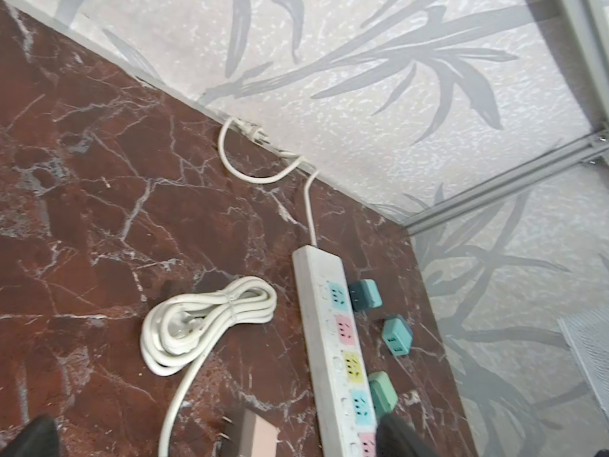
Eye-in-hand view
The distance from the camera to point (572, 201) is 0.840 metres.
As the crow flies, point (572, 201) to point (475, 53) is 0.383 metres.
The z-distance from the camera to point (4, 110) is 0.290 metres.
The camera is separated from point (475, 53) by 0.605 metres.
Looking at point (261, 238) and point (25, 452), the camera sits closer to point (25, 452).
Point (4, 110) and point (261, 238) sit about 0.321 metres from each other.
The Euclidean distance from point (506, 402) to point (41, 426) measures 0.884 metres.
